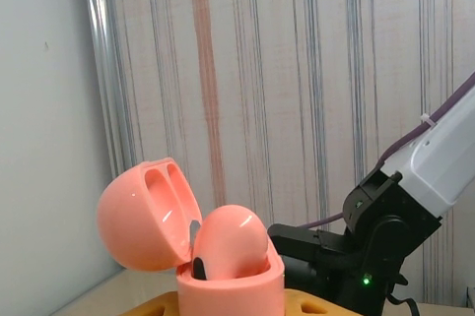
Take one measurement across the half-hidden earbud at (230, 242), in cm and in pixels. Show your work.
Real size ≈ 1.4 cm
Opposite edges: (194, 242), (267, 242)
Size in pixels = 267 - 194 = 73 px
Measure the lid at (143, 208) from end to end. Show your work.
Real size ≈ 2.1 cm
Opposite edges: (128, 171), (169, 267)
Size in pixels = sqrt((169 - 128)^2 + (267 - 171)^2) = 104 px
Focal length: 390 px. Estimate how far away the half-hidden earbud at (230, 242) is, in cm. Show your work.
Distance from the camera = focal length * real size / size in pixels = 390 * 1.4 / 73 = 7.5 cm
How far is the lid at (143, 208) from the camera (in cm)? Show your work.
Distance from the camera = focal length * real size / size in pixels = 390 * 2.1 / 104 = 7.9 cm
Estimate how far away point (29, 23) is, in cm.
77.0
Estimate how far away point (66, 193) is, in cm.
86.1
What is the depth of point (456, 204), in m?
0.66
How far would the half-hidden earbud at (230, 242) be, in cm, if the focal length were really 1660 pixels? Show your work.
Distance from the camera = focal length * real size / size in pixels = 1660 * 1.4 / 73 = 31.8 cm
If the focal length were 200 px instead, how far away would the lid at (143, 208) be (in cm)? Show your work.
Distance from the camera = focal length * real size / size in pixels = 200 * 2.1 / 104 = 4.0 cm
